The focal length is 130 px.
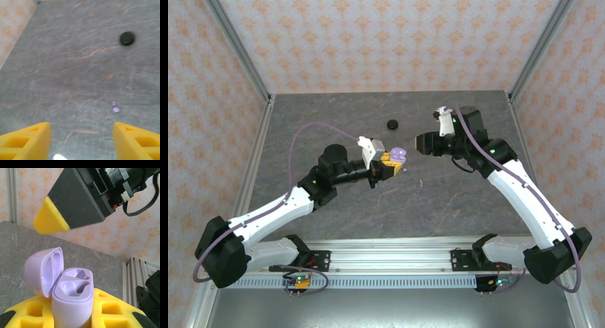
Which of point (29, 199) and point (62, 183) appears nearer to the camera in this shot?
point (62, 183)

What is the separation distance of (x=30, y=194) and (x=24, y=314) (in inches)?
30.14

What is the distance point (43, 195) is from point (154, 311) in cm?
68.6

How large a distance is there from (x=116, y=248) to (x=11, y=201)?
0.643 metres

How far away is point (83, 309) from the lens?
0.184 feet

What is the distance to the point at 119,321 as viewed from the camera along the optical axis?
0.187 feet

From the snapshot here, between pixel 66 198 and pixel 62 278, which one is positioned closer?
pixel 62 278

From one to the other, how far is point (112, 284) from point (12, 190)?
69.7 cm

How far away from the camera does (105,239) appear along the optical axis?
70.7cm

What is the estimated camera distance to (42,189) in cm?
67.3

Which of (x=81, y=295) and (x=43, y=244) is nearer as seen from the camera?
(x=81, y=295)

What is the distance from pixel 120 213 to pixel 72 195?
56.1 cm

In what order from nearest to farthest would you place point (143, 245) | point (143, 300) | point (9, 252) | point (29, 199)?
1. point (143, 300)
2. point (9, 252)
3. point (143, 245)
4. point (29, 199)

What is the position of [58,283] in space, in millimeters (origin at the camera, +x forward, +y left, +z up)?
(69, 12, -19)

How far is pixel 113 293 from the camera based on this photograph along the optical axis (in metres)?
0.468

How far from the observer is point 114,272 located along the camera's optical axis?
1.882ft

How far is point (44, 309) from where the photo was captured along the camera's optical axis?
6.4 cm

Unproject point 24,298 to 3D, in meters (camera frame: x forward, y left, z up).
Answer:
(0.373, 0.164, -0.150)

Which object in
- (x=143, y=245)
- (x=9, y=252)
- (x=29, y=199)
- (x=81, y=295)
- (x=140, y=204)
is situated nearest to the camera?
(x=81, y=295)

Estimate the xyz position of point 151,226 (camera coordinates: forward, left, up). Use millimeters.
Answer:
(615, -326, 99)

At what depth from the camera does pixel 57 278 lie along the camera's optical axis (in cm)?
8.2

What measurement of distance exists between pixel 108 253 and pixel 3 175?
2.259ft

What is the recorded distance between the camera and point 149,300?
407 millimetres
